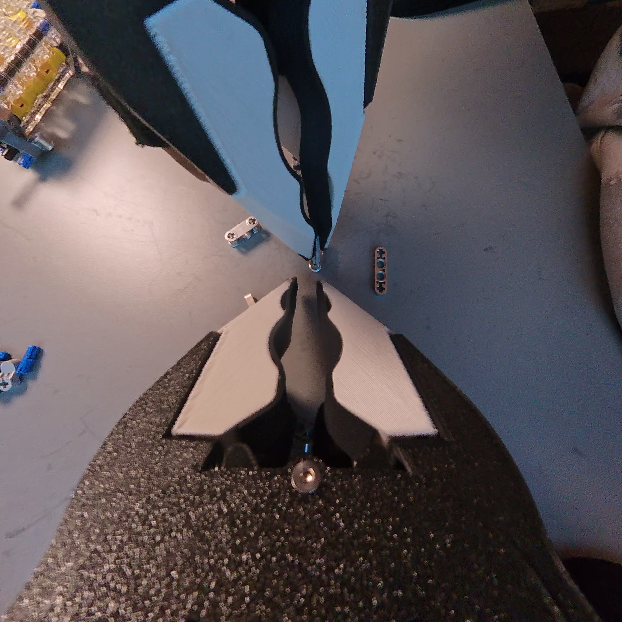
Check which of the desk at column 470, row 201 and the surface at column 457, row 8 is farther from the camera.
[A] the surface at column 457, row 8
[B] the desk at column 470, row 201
[A] the surface at column 457, row 8

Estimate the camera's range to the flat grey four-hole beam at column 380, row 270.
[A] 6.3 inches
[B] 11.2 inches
[A] 6.3 inches

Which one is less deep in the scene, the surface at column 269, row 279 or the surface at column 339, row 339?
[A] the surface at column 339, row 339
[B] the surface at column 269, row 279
[A] the surface at column 339, row 339

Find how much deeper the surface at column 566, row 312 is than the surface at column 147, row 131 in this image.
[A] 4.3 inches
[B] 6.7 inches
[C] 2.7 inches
[C] 2.7 inches

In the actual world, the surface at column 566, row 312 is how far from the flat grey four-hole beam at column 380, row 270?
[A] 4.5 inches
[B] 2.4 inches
[A] 4.5 inches

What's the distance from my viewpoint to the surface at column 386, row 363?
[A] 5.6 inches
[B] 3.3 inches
[B] 3.3 inches

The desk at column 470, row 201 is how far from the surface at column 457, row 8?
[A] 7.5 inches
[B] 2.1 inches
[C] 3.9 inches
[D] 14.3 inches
[A] 7.5 inches

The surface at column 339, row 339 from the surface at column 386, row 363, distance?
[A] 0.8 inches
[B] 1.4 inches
[A] 0.8 inches

